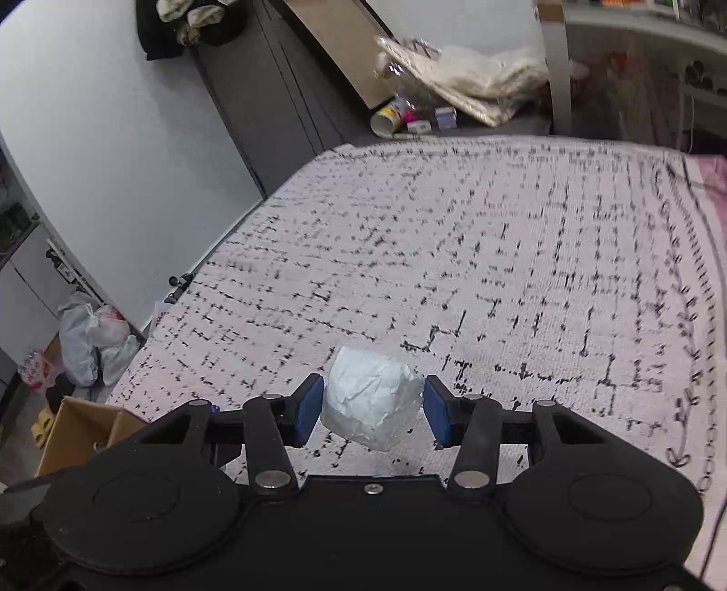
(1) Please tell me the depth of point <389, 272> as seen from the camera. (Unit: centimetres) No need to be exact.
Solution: Approximately 33 cm.
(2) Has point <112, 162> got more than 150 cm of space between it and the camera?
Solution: No.
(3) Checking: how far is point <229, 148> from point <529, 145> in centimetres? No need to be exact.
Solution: Approximately 143 cm.
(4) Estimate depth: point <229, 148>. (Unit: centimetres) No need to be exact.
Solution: Approximately 140 cm.
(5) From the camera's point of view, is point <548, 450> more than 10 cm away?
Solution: No.
